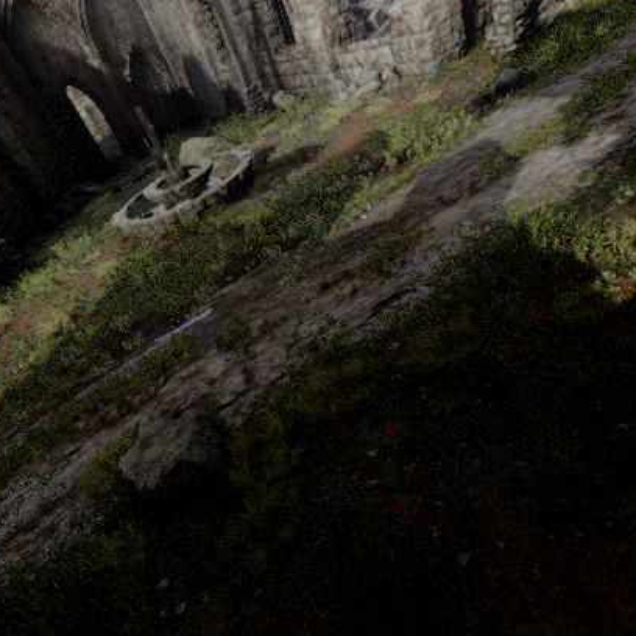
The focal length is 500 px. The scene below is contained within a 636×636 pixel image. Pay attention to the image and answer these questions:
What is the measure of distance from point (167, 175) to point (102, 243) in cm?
324

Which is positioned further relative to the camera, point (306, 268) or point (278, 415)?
point (306, 268)

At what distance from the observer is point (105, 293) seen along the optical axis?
453 inches

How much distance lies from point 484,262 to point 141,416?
17.3 feet

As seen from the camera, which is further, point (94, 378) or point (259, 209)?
point (259, 209)

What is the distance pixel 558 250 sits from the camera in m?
6.05

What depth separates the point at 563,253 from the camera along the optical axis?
6.41 m

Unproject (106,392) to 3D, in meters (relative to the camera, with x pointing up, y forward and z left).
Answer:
(-1.22, 7.87, 3.42)

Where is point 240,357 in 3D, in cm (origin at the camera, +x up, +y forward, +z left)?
(-62, 728, 114)

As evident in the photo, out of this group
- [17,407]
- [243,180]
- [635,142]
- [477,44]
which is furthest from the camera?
[477,44]

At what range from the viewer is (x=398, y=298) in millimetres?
6993

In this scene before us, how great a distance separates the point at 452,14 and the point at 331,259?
31.3 feet

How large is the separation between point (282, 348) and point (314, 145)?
28.1 ft

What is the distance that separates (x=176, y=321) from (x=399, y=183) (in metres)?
4.86

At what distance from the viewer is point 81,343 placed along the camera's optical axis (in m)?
9.73

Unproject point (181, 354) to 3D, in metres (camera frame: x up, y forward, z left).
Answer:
(-0.62, 7.96, 2.21)

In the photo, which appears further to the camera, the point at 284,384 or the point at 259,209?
the point at 259,209

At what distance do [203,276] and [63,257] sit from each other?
7.06 m

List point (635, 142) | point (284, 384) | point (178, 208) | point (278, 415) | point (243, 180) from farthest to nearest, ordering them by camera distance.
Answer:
1. point (243, 180)
2. point (178, 208)
3. point (635, 142)
4. point (284, 384)
5. point (278, 415)

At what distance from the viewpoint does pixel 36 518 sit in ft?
19.8

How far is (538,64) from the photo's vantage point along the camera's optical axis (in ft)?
39.5

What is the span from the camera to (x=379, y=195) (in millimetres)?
9802

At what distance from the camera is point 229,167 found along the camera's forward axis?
48.0 ft
